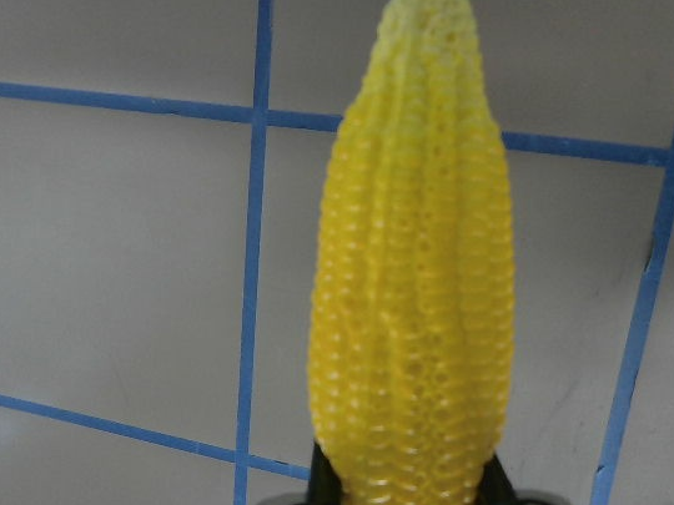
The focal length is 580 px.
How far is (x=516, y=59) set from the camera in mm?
312

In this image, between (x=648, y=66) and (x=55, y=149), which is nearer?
(x=648, y=66)

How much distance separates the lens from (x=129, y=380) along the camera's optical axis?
42.3 centimetres

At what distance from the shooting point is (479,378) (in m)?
0.115

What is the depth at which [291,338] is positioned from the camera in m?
0.382

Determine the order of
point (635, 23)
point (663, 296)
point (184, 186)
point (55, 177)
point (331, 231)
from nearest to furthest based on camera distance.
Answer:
point (331, 231)
point (635, 23)
point (663, 296)
point (184, 186)
point (55, 177)

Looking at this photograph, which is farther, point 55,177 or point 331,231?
point 55,177

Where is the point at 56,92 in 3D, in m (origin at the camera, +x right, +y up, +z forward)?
(-0.186, 0.106, 0.390)

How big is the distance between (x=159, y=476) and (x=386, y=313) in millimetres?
385

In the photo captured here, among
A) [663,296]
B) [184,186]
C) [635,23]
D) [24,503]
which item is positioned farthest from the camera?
[24,503]

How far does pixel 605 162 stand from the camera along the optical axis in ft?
1.018

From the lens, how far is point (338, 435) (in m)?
0.117

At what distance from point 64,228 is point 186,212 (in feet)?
0.317

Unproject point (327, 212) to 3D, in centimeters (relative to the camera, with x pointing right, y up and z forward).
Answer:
(-0.2, 0.8, 12.1)

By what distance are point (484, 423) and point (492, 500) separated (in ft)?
0.060

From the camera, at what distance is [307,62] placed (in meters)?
0.342

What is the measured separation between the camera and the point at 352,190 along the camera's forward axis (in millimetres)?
115

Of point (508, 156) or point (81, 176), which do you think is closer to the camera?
point (508, 156)

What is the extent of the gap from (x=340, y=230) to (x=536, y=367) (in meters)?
0.266

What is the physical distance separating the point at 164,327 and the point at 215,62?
7.14 inches

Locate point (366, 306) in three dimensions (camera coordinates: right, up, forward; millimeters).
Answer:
(6, -11, 113)

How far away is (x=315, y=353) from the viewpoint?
0.398ft

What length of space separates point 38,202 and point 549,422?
37.2cm
